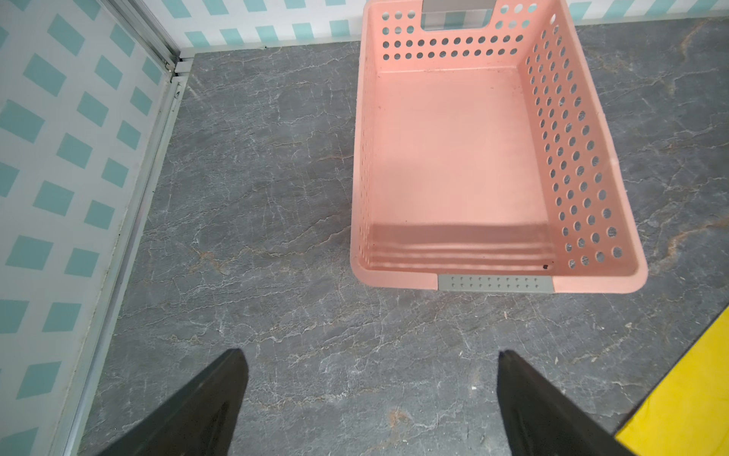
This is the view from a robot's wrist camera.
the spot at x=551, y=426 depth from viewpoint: 64mm
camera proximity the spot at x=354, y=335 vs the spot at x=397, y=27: the spot at x=354, y=335
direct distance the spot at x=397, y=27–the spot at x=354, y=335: 335mm
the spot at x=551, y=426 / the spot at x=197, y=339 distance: 310mm
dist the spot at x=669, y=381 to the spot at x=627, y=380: 34mm
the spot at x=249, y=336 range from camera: 262mm
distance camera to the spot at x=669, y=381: 223mm
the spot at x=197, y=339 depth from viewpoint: 266mm
